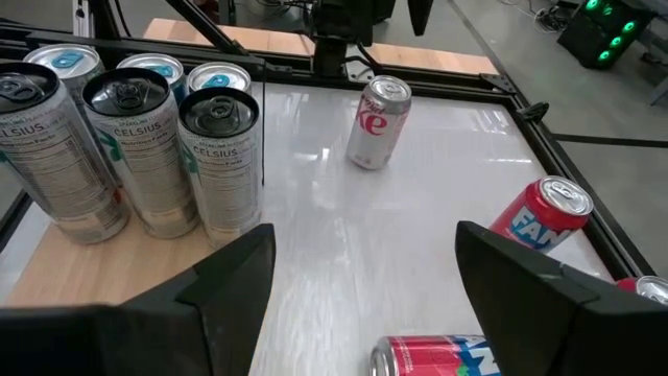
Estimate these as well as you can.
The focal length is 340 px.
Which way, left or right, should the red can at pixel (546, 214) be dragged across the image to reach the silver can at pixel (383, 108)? left
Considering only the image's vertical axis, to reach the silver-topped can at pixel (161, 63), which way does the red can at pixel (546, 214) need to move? up
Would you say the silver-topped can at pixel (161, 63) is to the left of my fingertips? yes
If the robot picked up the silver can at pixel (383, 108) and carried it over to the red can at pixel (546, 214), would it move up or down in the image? down
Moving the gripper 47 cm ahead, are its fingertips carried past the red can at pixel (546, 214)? yes
